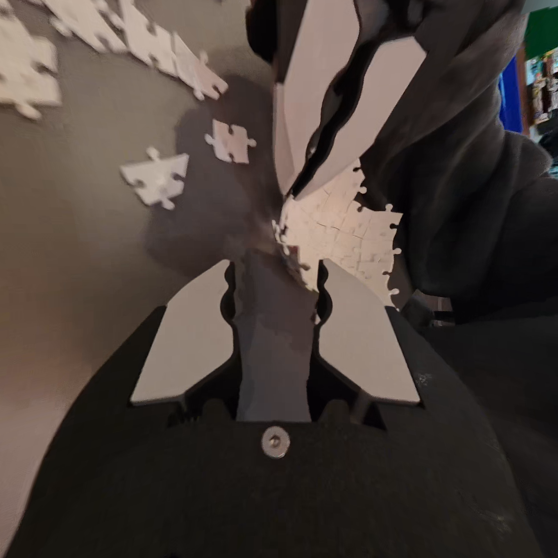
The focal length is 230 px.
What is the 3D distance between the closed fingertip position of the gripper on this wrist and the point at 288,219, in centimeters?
4.2

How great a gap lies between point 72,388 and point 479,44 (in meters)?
0.33

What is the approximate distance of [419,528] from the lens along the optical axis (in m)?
0.04

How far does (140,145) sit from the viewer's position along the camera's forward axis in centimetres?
14.0

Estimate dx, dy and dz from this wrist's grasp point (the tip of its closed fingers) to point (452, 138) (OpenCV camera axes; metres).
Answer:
(0.179, -0.134, 0.096)

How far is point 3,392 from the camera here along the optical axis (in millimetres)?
104

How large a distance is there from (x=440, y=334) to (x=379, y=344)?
0.32 meters

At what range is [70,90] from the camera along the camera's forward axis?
121 millimetres

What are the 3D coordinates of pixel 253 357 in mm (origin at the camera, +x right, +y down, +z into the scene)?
(-20, 63, 186)

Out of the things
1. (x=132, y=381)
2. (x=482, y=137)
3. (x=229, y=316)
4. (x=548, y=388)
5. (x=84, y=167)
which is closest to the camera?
(x=132, y=381)

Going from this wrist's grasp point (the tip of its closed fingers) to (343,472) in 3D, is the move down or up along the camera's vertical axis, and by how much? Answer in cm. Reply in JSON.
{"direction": "down", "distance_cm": 4.7}

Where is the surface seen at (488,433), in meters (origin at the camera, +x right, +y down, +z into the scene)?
(0.048, 0.036, 0.054)

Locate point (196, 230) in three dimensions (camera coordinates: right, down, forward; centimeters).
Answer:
(-5.7, -3.4, 16.0)

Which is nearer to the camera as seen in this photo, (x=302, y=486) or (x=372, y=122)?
(x=302, y=486)

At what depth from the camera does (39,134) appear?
0.373 feet

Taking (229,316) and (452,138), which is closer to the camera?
(229,316)

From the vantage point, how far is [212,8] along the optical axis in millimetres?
172

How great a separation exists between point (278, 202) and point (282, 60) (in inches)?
4.15

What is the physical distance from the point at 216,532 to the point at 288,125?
0.15 metres

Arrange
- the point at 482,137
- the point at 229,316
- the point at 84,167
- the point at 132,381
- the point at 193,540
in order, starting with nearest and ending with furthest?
the point at 193,540 < the point at 132,381 < the point at 229,316 < the point at 84,167 < the point at 482,137

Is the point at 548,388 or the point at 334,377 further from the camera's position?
the point at 548,388

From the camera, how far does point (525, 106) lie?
1155 millimetres

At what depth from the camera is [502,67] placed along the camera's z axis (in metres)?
0.17

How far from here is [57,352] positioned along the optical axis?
115 millimetres

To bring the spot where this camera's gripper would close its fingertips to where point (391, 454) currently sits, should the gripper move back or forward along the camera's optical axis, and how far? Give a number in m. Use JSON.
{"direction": "back", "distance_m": 0.096}

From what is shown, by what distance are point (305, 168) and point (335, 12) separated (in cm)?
6.4
